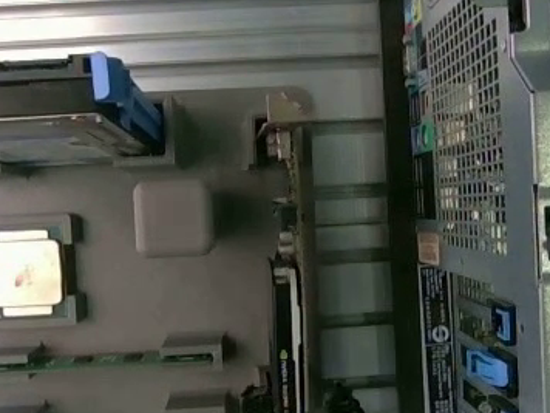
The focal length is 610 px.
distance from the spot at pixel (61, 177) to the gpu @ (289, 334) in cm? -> 17.0cm
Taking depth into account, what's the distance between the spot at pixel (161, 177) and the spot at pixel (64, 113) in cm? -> 15.0cm
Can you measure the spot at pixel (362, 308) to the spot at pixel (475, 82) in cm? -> 16.6cm
